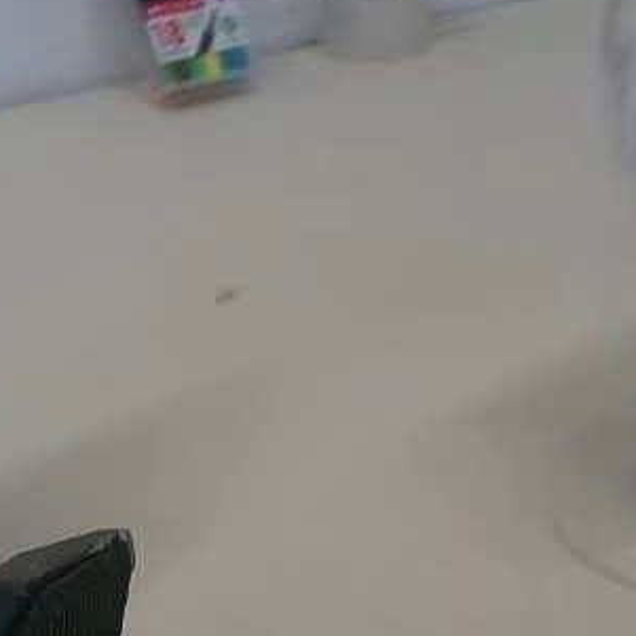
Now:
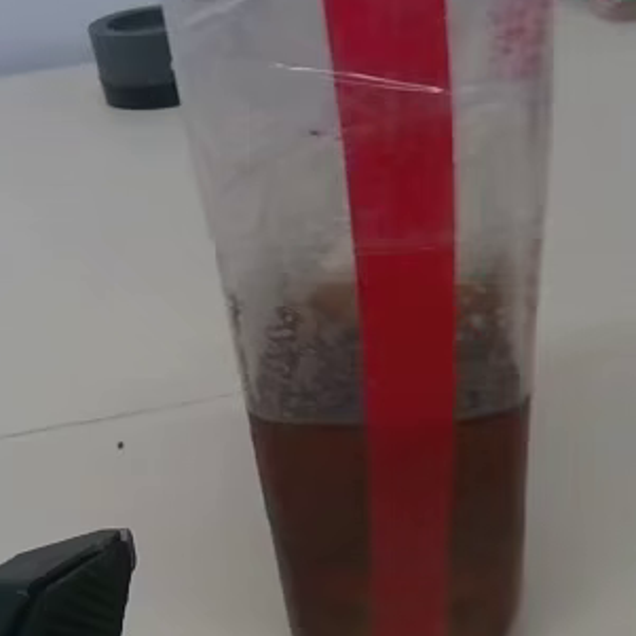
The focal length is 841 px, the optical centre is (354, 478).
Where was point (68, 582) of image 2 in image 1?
on the gripper
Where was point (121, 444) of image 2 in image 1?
out of view
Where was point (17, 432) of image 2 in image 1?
out of view
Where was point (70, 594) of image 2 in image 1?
on the gripper
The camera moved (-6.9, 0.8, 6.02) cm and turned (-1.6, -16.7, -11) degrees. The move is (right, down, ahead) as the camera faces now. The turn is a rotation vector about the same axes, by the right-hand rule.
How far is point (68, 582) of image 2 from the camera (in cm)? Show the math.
Same point in image 1: it moves with the camera, so can't triangulate
Estimated depth ≈ 8.2 cm
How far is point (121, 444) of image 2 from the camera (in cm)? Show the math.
Same point in image 1: out of view, so can't triangulate
Estimated depth ≈ 22.6 cm
